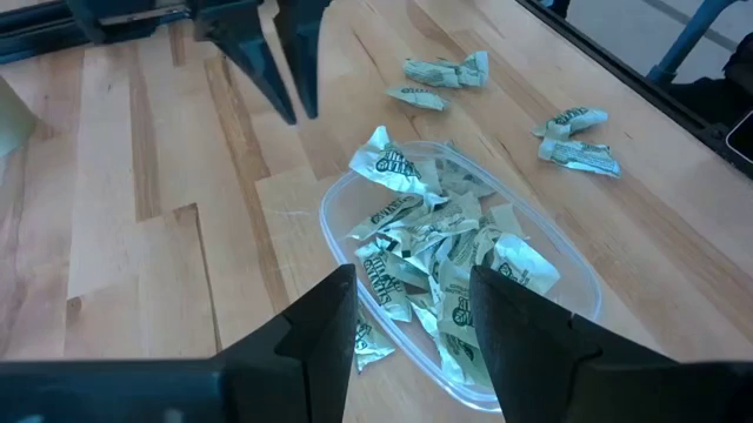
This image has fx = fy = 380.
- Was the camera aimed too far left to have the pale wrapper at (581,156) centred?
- Yes.
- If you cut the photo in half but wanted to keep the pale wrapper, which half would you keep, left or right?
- Right.
